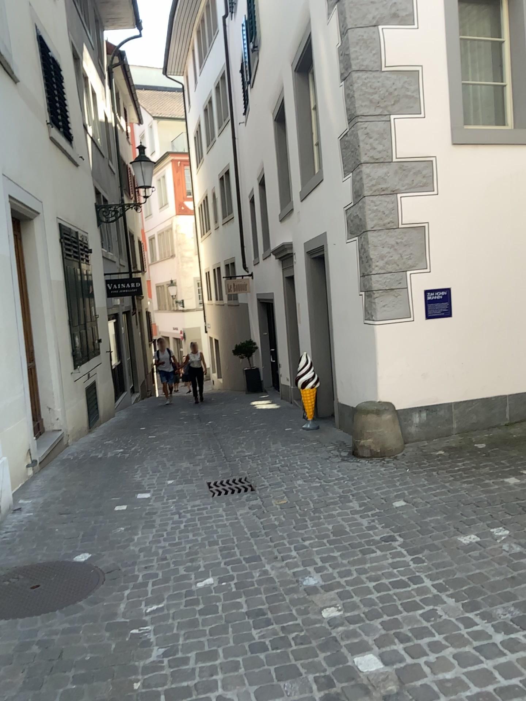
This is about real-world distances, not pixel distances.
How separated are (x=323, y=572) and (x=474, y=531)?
3.15 feet

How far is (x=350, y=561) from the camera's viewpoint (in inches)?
126

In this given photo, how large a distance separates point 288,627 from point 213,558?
36.3 inches

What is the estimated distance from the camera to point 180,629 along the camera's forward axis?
268 centimetres

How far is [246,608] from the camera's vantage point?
2.81 meters

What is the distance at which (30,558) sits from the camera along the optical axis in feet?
11.9

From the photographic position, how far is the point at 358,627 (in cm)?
256

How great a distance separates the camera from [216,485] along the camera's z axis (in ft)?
16.0

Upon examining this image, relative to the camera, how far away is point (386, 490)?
4332 millimetres

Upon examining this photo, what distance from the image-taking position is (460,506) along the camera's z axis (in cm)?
382

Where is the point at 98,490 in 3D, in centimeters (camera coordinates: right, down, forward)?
(-140, 120, 495)

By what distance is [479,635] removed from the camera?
239 cm

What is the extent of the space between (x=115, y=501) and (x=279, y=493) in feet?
4.29

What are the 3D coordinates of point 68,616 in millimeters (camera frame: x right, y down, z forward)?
(-963, 1319, 2881)

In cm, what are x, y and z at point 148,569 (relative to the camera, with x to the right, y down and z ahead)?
(-67, 127, 337)
